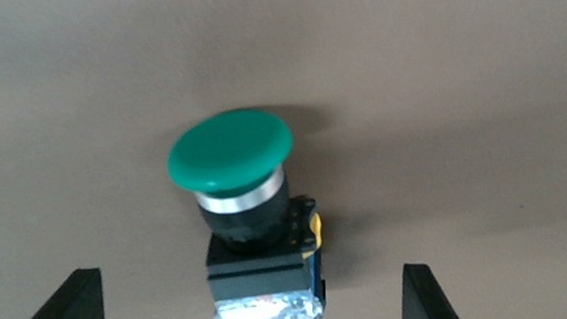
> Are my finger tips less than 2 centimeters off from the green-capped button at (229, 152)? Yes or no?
No.
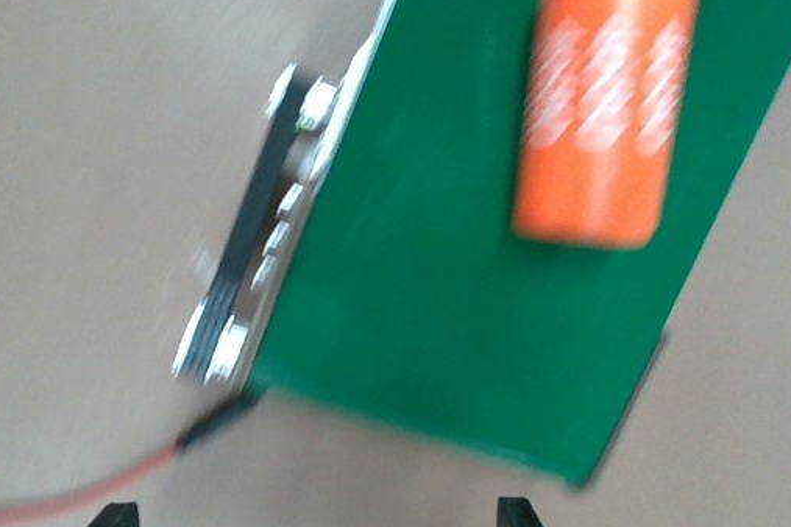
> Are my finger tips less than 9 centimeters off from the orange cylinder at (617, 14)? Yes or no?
No.
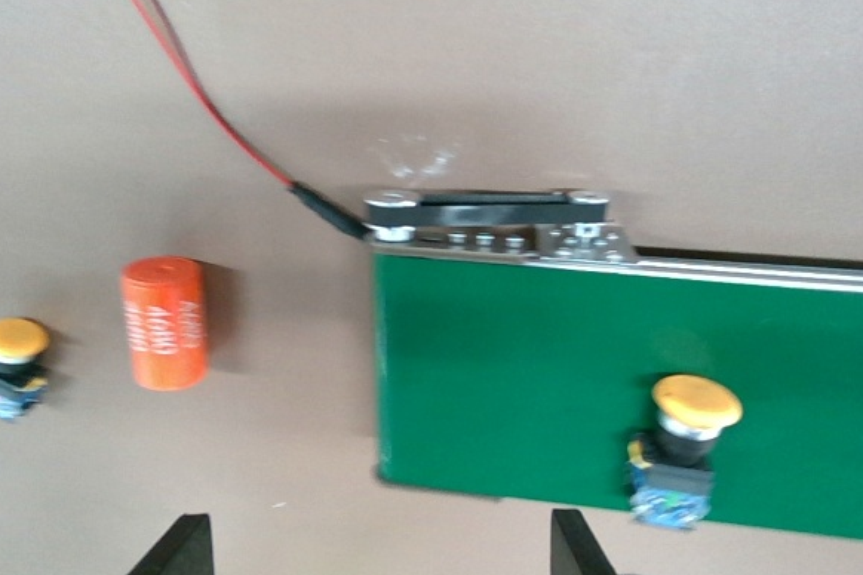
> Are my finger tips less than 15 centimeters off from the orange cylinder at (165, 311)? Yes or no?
No.
